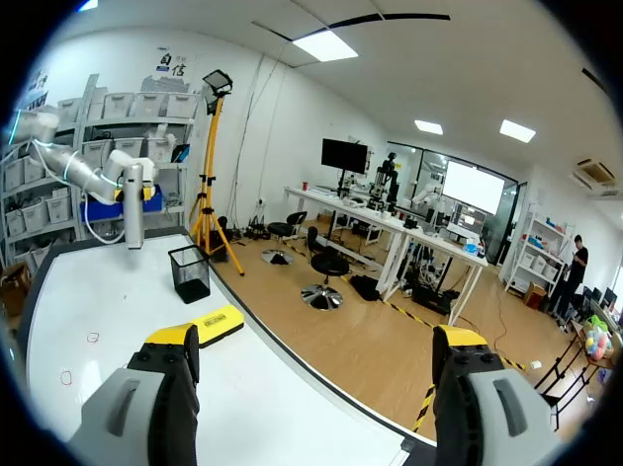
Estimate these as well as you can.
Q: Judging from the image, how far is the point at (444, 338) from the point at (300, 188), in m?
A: About 3.563 m.
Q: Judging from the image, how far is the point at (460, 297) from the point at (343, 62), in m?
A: About 3.309 m.
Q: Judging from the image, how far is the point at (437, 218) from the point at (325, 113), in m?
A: About 2.623 m.
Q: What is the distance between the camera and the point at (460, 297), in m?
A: The depth is 1.685 m.
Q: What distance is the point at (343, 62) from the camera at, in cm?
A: Close to 218.8 cm.
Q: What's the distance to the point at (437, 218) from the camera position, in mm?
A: 2422 mm, roughly.
